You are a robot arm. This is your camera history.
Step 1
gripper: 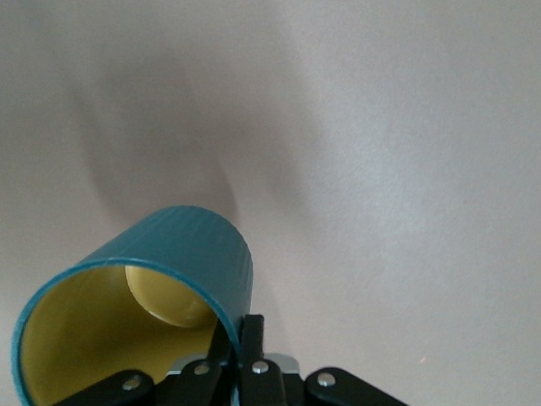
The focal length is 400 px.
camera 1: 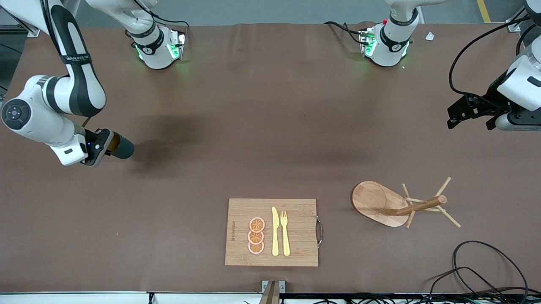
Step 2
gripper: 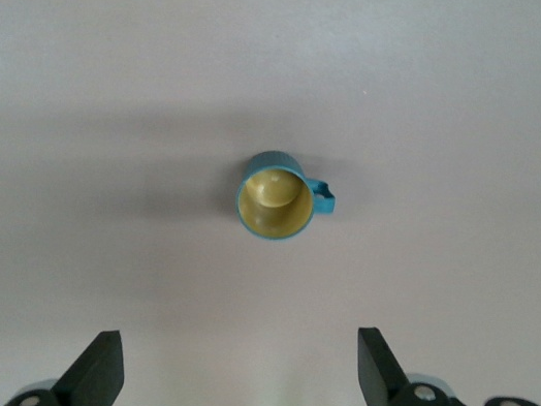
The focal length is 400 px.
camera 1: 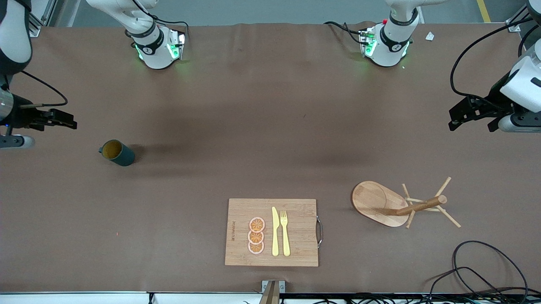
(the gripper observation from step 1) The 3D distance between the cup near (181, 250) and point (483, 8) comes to 0.238 m.
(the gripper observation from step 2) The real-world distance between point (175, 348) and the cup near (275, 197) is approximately 0.277 m.
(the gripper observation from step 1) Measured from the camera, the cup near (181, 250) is 0.144 m away.
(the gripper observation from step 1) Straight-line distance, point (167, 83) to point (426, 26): 0.173 m.
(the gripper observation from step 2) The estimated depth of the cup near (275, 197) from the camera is 0.490 m.
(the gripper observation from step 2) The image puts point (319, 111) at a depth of 0.471 m.
